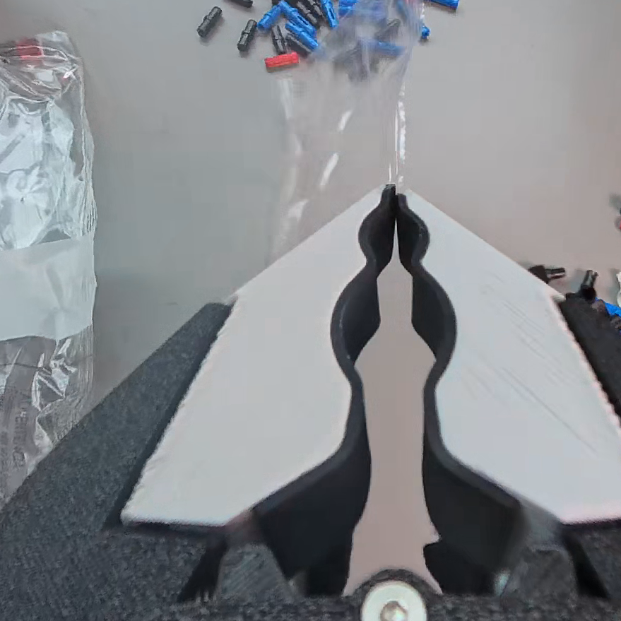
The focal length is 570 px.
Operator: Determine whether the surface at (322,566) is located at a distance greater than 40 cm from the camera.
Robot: no
